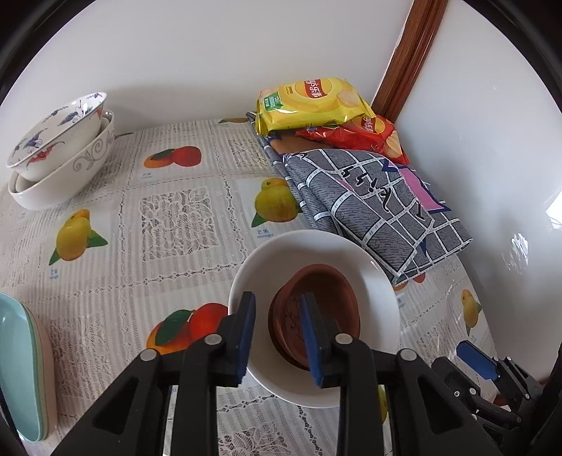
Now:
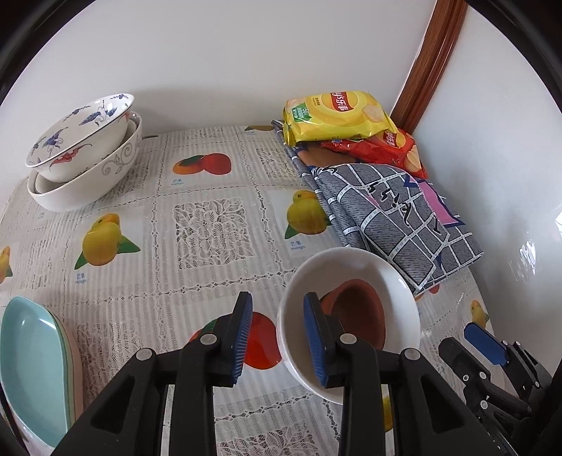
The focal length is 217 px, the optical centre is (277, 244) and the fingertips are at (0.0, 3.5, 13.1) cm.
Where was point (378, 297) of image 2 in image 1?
[349, 284]
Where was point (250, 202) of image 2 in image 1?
[216, 192]
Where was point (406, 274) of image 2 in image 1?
[382, 260]
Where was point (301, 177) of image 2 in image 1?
[273, 165]
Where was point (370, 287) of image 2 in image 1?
[338, 273]
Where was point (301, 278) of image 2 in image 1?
[260, 264]
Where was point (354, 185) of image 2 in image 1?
[326, 169]
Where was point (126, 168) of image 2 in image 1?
[97, 164]
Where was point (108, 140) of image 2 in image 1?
[81, 138]
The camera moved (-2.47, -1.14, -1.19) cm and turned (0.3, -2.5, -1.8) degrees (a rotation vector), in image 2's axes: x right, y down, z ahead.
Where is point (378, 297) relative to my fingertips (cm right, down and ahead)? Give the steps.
Same point in image 1: (349, 284)
Lens distortion: too large to triangulate
Estimated depth: about 16.0 cm
Right of the camera: about 8.3 cm
Down from the camera: about 4.4 cm
From the fingertips = (right, down, depth) - fingertips = (8.3, 4.4, 16.0) - (0.0, 3.5, 13.1) = (8.3, 0.9, 2.9) cm
Between the fingers? no
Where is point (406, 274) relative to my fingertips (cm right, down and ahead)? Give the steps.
Same point in image 1: (382, 260)
Lens distortion: too large to triangulate
Estimated depth: about 17.7 cm
Right of the camera: about 12.2 cm
Down from the camera: about 2.9 cm
From the fingertips = (right, down, depth) - fingertips = (12.2, 2.9, 17.7) - (0.0, 3.5, 13.1) = (12.2, -0.6, 4.6) cm
Between the fingers? no
